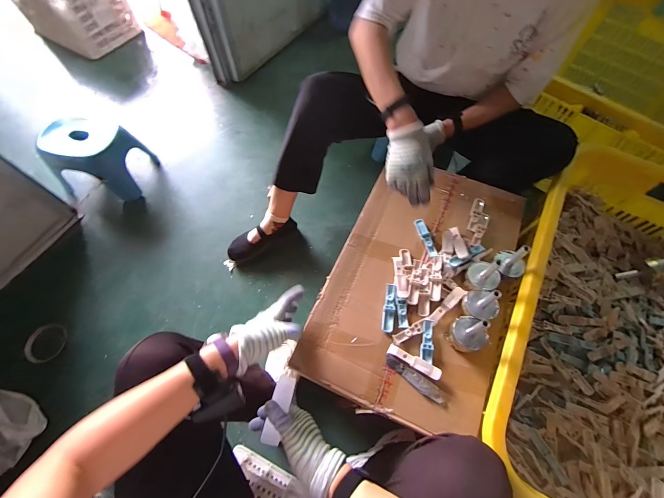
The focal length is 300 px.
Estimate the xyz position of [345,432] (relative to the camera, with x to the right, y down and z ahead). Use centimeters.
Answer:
(3.8, 50.9, 81.8)

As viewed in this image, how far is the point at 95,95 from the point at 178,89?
325 mm

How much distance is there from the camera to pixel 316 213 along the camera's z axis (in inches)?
41.96

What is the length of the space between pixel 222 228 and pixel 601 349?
3.601 feet

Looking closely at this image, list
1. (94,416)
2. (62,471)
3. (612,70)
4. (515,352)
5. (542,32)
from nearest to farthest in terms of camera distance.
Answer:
(62,471), (94,416), (515,352), (542,32), (612,70)

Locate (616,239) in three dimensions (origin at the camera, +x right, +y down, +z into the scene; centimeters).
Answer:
(73.3, -2.5, 75.9)

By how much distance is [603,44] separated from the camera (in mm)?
1241

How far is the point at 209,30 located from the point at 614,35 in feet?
5.32

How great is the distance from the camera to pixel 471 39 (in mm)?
687

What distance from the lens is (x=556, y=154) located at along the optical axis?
2.145 ft

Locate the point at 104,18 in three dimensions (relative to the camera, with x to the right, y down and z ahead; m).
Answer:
(-0.975, -0.989, 1.268)

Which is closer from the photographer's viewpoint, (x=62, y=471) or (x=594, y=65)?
(x=62, y=471)

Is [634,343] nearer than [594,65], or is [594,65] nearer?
[634,343]

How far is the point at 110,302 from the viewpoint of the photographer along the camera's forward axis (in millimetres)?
930

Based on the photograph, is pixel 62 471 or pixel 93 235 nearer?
pixel 62 471

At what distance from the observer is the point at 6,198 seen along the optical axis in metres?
0.75

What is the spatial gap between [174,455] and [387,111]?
0.74m

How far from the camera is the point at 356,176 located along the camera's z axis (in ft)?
3.80

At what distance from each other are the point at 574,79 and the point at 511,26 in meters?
1.04

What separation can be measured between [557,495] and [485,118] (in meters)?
0.83

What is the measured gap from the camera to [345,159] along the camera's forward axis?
1156 mm

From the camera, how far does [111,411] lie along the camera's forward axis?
33.7 centimetres

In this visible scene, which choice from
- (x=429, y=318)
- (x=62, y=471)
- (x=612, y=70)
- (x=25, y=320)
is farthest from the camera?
(x=612, y=70)
